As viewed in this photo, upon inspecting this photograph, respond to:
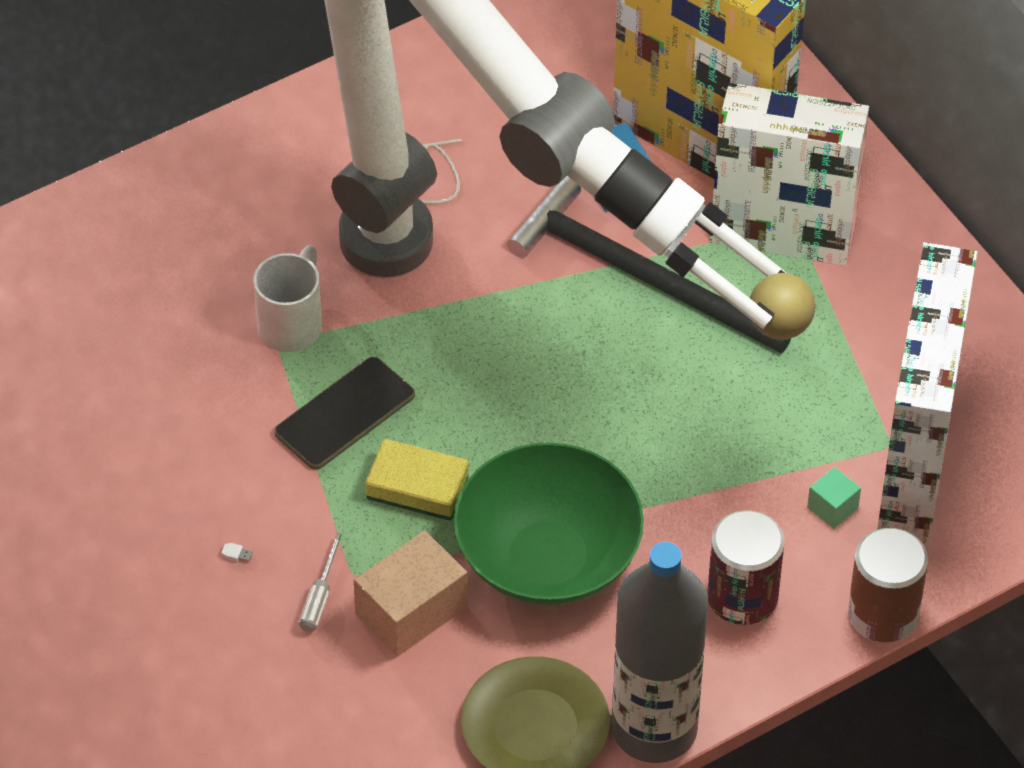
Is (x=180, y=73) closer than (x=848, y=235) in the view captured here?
No

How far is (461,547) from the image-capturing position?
3.983 m

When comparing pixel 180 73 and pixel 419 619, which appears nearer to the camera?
pixel 419 619

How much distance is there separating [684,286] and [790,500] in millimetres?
289

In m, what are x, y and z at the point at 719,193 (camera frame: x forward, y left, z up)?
(4.234, -0.227, 0.208)

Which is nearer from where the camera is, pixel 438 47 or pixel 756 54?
pixel 756 54

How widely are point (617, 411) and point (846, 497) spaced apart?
0.909 ft

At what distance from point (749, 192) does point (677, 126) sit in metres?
0.157

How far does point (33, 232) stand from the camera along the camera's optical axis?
431.1 centimetres

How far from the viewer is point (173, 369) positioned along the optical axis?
419.9 cm

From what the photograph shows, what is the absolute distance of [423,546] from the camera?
13.069 feet

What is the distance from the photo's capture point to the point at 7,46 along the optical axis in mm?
5567

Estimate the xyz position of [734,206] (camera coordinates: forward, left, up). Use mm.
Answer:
(4246, -244, 195)

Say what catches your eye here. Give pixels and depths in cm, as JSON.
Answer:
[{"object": "box", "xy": [926, 390], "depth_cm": 386.0}, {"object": "mug", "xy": [288, 300], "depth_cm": 425.0}]

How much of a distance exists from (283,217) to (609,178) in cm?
60.6

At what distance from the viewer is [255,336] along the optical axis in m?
4.226

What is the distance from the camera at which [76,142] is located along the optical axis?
5460 millimetres

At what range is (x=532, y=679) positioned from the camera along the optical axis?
3955 mm
